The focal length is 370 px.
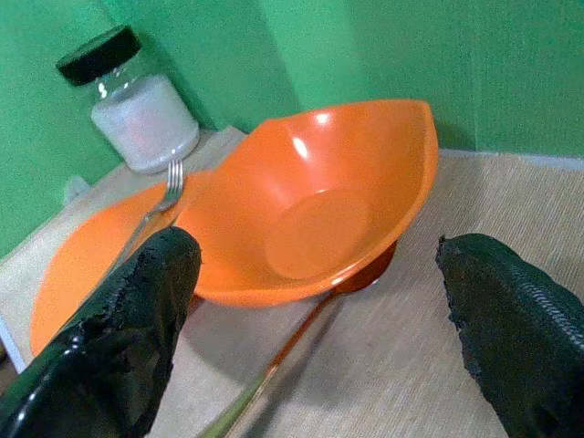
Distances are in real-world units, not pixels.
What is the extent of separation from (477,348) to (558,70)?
19.2cm

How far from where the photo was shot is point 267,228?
299 mm

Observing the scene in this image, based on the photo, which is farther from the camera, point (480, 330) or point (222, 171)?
point (222, 171)

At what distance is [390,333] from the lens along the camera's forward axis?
20.4cm

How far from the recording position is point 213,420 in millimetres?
210

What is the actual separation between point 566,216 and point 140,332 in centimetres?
23.8

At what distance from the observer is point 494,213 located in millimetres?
232

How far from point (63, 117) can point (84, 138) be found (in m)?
0.034

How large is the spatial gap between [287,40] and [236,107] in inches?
5.25

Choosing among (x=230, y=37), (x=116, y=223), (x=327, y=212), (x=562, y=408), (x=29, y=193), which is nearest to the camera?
(x=562, y=408)

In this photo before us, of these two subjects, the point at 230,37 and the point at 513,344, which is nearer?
the point at 513,344

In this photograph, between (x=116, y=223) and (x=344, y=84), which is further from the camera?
(x=116, y=223)

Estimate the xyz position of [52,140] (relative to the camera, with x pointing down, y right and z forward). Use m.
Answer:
(-0.094, -0.305, 0.469)

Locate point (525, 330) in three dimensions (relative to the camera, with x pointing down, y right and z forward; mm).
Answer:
(21, 43, 67)

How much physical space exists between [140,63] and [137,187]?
14.7 cm

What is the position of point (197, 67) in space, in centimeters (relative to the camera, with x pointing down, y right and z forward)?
(-16.8, -10.8, 42.2)

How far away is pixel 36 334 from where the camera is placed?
0.313 m

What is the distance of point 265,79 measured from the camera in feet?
1.193

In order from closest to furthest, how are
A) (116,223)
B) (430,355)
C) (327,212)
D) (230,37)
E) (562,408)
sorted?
1. (562,408)
2. (430,355)
3. (327,212)
4. (230,37)
5. (116,223)

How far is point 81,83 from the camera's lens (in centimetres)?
40.0

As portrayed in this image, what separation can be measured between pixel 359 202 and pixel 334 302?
0.082 meters

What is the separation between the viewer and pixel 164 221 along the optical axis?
14.75 inches

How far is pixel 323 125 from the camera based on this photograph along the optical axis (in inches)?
11.72
